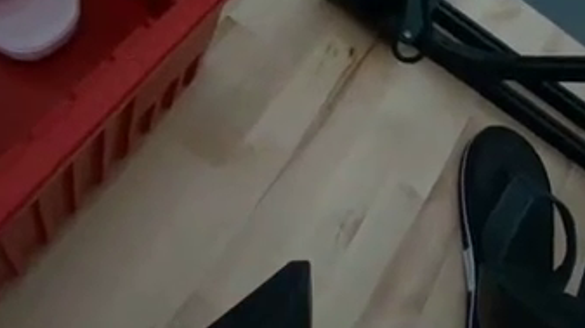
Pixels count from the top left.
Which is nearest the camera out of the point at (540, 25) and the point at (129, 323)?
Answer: point at (129, 323)
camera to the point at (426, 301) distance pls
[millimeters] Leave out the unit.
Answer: 528
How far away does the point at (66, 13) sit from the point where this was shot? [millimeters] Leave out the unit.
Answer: 483
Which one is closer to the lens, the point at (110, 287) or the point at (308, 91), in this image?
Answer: point at (110, 287)
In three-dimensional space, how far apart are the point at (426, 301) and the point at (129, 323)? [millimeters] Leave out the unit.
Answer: 269
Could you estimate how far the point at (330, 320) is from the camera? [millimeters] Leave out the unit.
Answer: 495
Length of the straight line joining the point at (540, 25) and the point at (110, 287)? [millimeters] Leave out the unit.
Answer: 622
